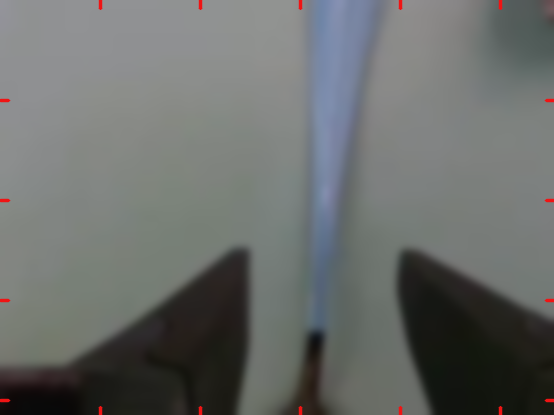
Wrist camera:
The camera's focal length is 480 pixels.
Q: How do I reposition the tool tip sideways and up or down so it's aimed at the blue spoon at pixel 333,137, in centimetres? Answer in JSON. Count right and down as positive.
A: {"right_cm": 0.4, "down_cm": -2.3}
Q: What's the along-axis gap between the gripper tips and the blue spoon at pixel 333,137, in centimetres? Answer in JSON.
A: {"estimate_cm": 3.1}
